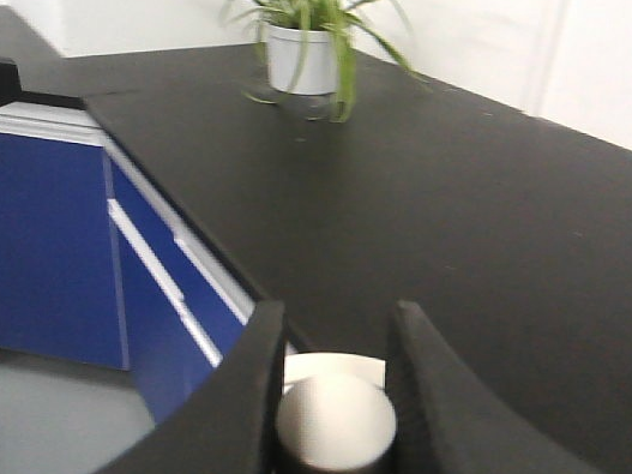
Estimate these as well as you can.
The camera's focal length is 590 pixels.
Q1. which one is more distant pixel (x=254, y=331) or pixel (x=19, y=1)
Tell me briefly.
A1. It would be pixel (x=19, y=1).

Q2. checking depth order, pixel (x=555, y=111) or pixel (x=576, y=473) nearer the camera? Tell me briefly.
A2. Pixel (x=576, y=473) is closer.

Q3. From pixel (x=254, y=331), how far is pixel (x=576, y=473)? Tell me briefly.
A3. That's roughly 5.5 cm.

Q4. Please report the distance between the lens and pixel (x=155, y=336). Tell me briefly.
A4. Depth: 111.6 cm.

